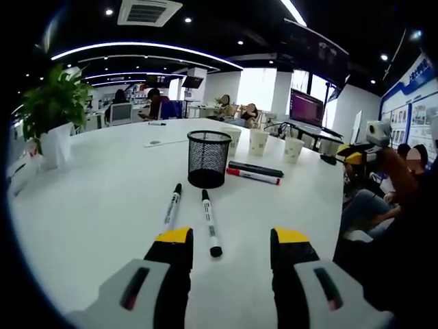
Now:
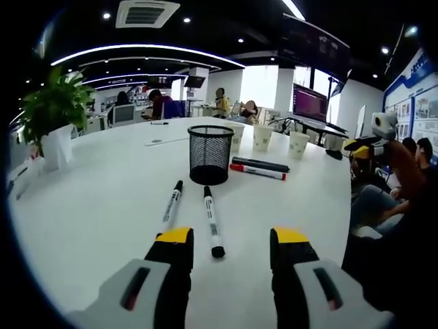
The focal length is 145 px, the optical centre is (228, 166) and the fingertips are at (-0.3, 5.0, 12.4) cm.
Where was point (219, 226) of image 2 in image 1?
[217, 228]
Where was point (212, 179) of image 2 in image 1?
[209, 182]
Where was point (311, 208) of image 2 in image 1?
[303, 212]
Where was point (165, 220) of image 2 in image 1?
[166, 222]
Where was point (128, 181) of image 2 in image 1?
[127, 183]
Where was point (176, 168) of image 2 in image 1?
[174, 171]
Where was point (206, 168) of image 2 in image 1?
[203, 172]
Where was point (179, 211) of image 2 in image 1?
[179, 213]
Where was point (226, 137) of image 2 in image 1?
[223, 143]
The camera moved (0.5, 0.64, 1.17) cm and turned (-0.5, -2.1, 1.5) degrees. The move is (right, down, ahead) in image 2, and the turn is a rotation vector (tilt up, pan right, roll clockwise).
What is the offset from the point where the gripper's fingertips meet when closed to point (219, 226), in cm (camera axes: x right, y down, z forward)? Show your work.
Same point in image 1: (217, 228)
Lens distortion: small
Without the rotation = (217, 228) rotated by (0.5, 2.1, -1.5) degrees = (224, 227)
Disparity in x = 224 − 219 = 5 px, too small to triangulate
Estimated depth ≈ 18.3 cm
Right of the camera ≈ -1.3 cm
Down from the camera ≈ 8.1 cm
From the fingertips = (right, down, depth) − fingertips = (-1.3, 8.1, 18.3) − (-0.3, 5.0, 12.4) = (-1.0, 3.1, 5.9) cm
Between the fingers? no
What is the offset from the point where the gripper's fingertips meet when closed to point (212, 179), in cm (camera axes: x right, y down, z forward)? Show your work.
Same point in image 1: (209, 182)
Lens distortion: small
Without the rotation = (209, 182) rotated by (0.5, 2.1, -1.5) degrees = (215, 181)
Disparity in x = 215 − 212 = 3 px, too small to triangulate
Estimated depth ≈ 26.8 cm
Right of the camera = (x − centre x) × depth ÷ focal length = (212 − 228) × 26.8 ÷ 145 = -3.0 cm
Down from the camera = (y − centre y) × depth ÷ focal length = (179 − 166) × 26.8 ÷ 145 = 2.4 cm
From the fingertips = (right, down, depth) − fingertips = (-3.0, 2.4, 26.8) − (-0.3, 5.0, 12.4) = (-2.7, -2.6, 14.4) cm
Between the fingers? no
